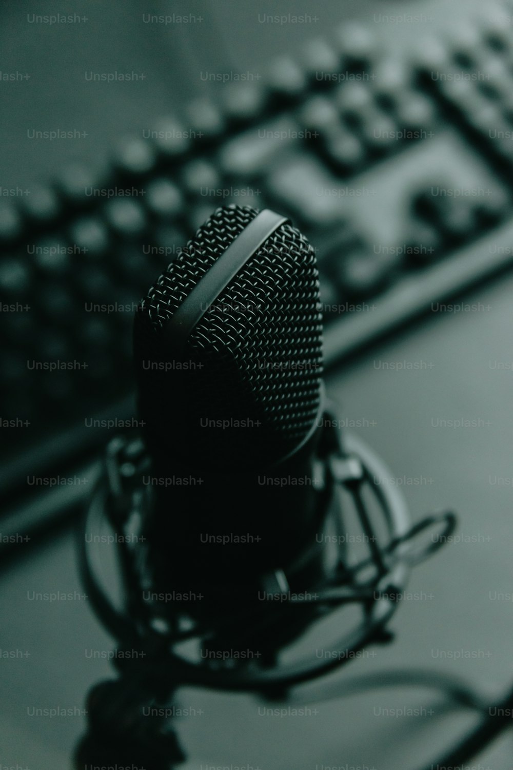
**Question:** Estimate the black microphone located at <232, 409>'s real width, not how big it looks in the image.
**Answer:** Around 54 mm

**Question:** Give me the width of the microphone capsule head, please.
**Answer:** Around 55 mm

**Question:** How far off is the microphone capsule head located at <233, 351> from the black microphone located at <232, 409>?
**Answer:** Around 20 mm

